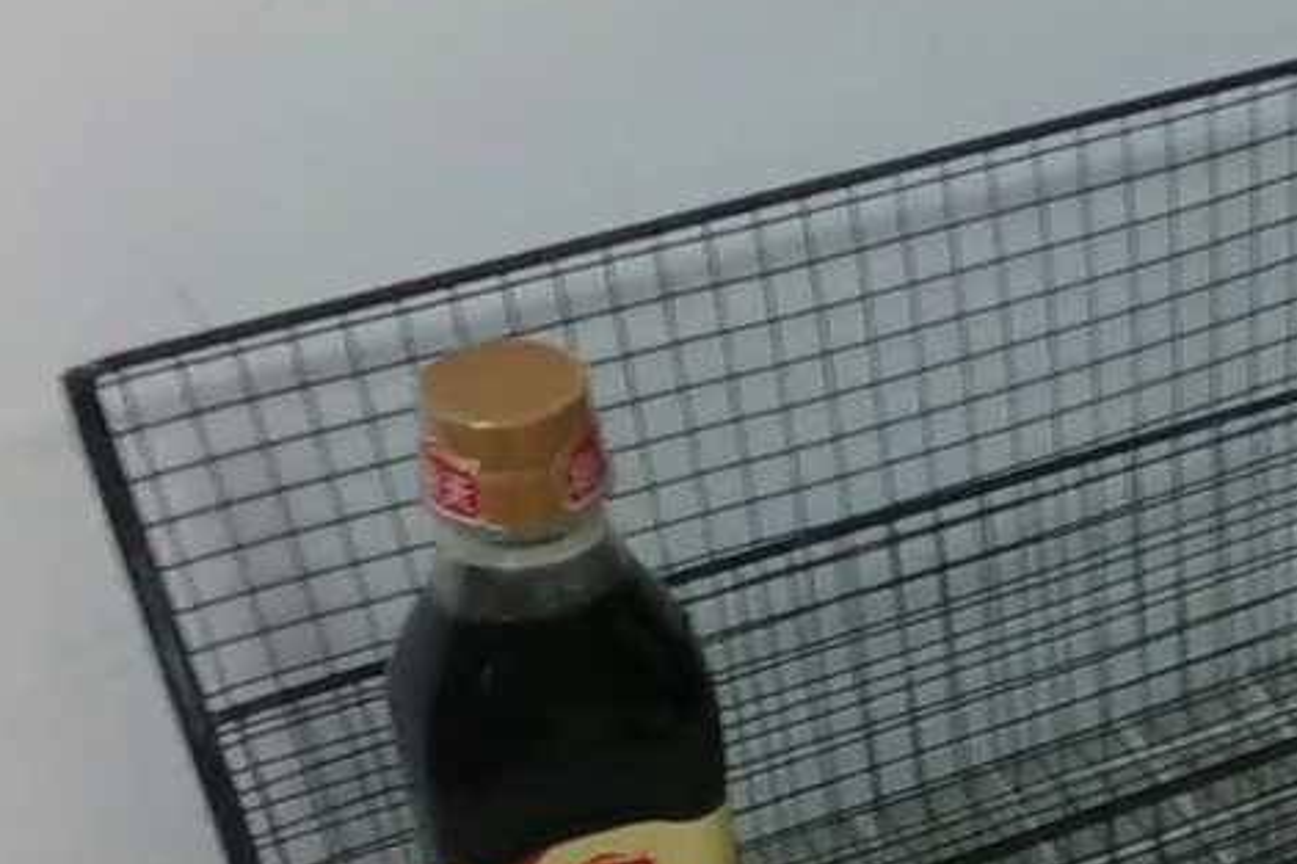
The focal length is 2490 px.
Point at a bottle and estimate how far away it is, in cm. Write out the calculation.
Location: (550, 685)
Endpoints: (433, 853), (724, 790)
Apparent size = √((724 - 433)² + (853 - 790)²) = 298 px
Physical size ≈ 6.2 cm
Depth = focal length · physical size / apparent size = 2490 · 6.2 / 298 = 51.8 cm
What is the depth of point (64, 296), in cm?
58.0
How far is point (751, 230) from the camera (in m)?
0.641
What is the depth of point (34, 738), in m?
0.639
